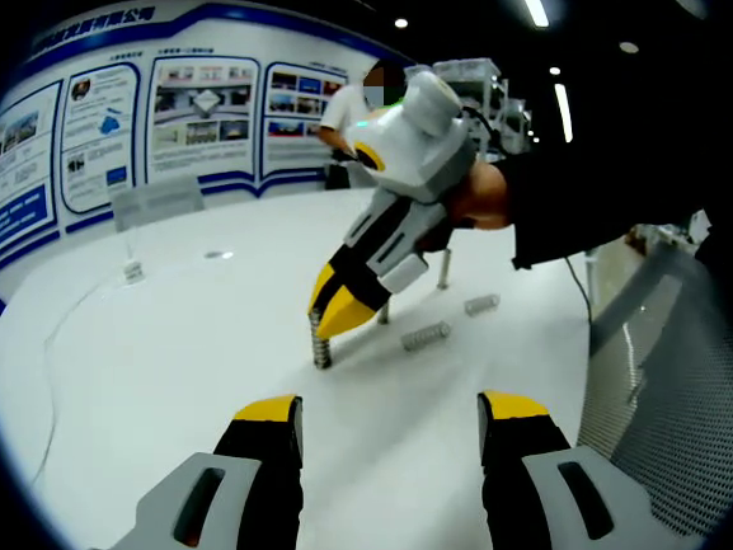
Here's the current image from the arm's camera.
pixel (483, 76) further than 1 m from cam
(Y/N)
Y

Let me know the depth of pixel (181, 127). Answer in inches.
57.3 in

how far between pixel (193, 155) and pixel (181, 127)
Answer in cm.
26.6 cm

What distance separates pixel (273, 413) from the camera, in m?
0.088 m

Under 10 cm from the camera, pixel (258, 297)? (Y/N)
N

